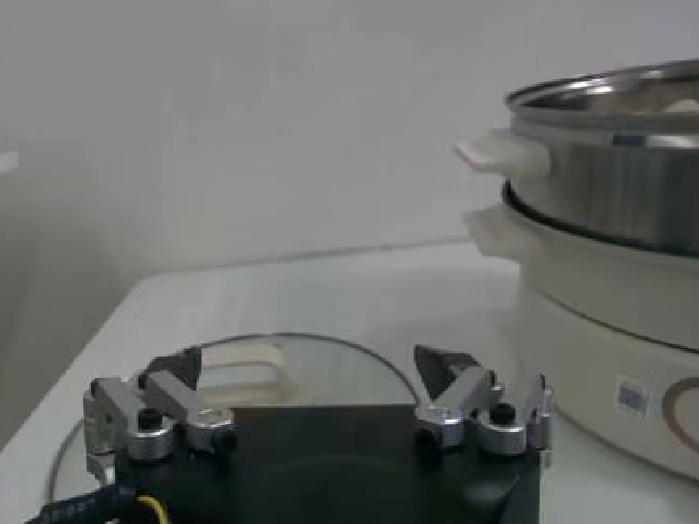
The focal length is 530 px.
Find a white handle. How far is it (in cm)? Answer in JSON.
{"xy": [508, 154], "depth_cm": 33.2}
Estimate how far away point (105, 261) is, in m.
0.77
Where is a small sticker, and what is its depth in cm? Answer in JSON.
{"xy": [630, 392], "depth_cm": 30.9}
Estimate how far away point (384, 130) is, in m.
0.69
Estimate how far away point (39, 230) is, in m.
0.76
